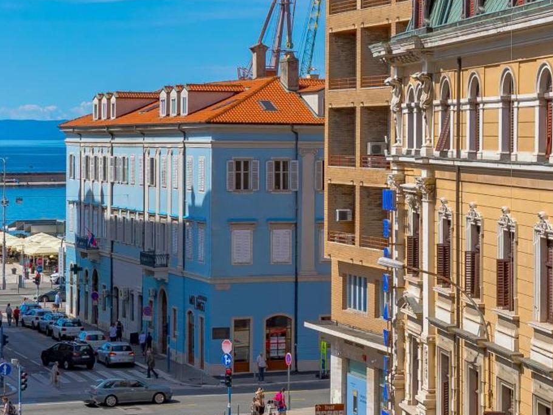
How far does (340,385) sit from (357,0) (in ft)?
58.6

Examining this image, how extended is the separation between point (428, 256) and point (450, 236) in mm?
2113

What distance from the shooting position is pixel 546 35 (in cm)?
2861

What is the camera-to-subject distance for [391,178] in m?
39.7

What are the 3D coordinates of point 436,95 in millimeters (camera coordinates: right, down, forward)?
(4142, -2875, 36212)

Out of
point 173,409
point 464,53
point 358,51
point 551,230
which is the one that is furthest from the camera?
point 173,409

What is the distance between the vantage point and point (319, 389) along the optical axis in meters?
74.6

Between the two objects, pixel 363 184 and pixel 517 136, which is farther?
pixel 363 184

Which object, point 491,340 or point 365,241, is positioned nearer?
point 491,340

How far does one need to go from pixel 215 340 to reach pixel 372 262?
79.4 ft

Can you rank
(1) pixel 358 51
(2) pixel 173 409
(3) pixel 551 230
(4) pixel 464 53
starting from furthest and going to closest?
(2) pixel 173 409 → (1) pixel 358 51 → (4) pixel 464 53 → (3) pixel 551 230

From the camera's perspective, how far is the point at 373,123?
57514mm

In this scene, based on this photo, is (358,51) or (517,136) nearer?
(517,136)

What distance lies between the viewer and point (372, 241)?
191 feet

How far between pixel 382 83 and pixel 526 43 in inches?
1031

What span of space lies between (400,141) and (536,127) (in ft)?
35.2

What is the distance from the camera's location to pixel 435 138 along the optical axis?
36.3 metres

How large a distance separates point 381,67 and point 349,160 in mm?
4734

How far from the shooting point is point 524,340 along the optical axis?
30206mm

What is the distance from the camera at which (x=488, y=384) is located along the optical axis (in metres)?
32.5

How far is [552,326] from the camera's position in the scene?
28.5m

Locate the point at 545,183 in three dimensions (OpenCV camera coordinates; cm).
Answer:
(552, -49, 2872)

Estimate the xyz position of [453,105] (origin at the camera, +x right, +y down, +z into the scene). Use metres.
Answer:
(4.40, -2.54, 34.86)
